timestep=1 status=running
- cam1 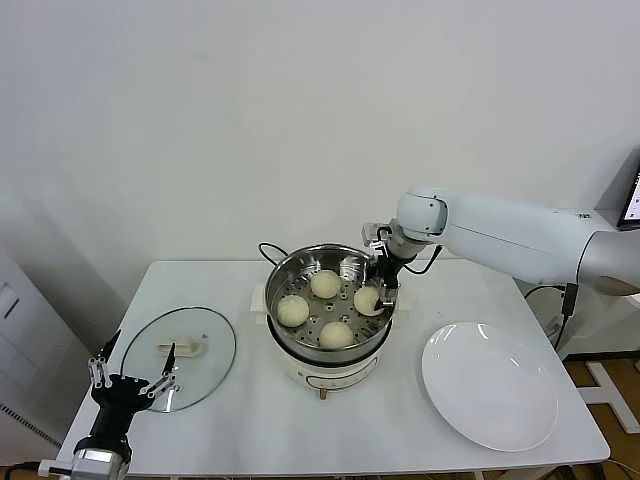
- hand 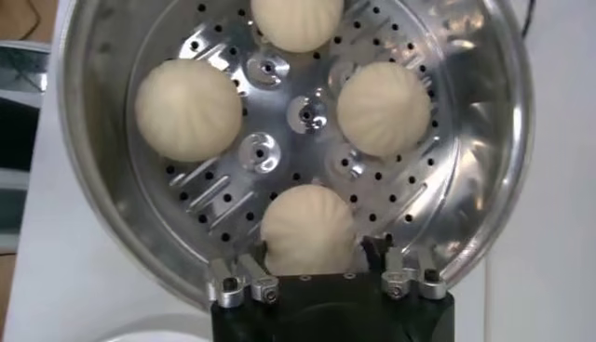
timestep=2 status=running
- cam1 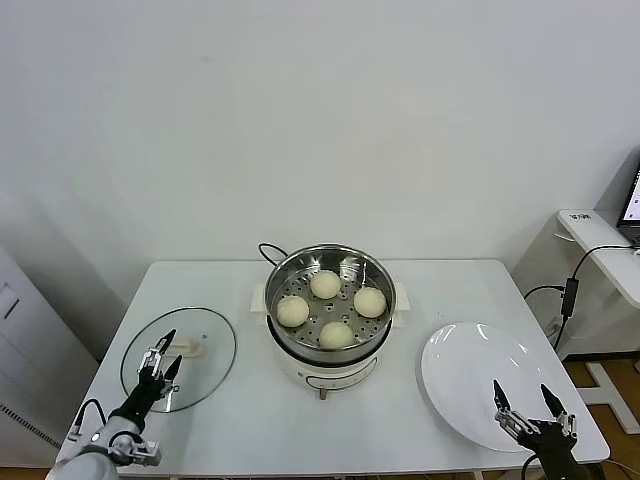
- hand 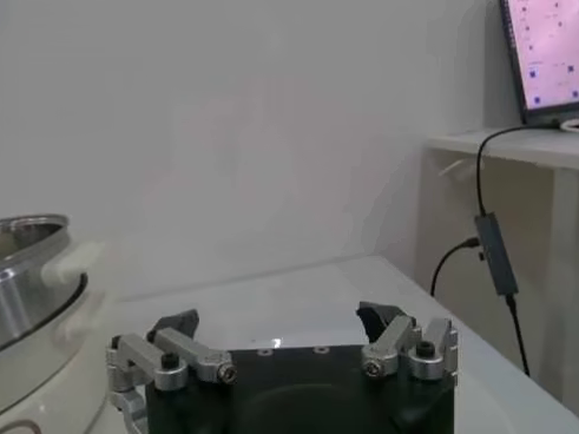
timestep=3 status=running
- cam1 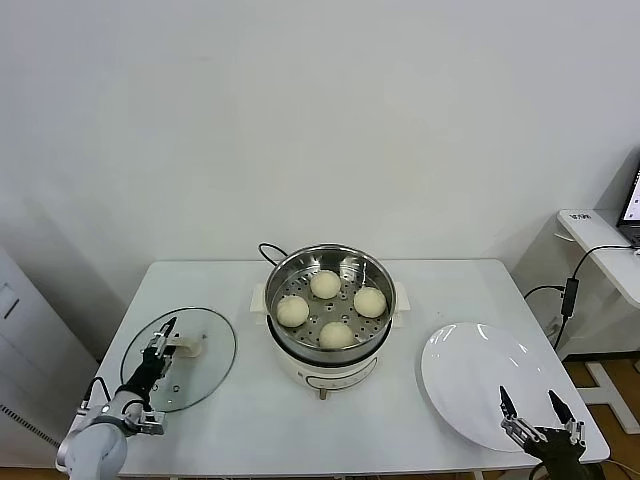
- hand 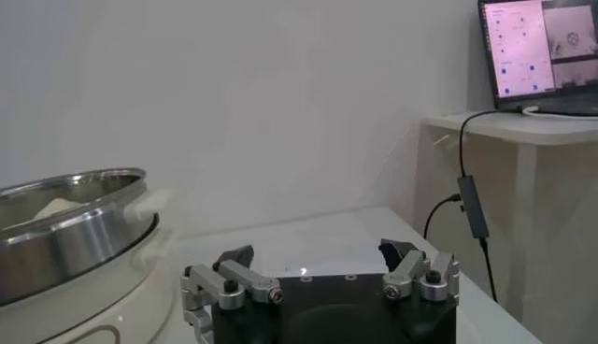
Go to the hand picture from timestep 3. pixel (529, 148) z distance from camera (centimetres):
57.1
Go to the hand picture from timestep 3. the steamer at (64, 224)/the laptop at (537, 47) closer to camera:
steamer
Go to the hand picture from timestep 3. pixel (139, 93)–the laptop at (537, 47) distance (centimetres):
87.2
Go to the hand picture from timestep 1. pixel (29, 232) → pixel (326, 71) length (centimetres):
37.8
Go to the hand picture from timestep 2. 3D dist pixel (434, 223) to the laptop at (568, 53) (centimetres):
35.7
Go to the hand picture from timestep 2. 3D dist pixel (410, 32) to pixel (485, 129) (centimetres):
23.4
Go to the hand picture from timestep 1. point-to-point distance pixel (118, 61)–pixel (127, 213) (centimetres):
10.8
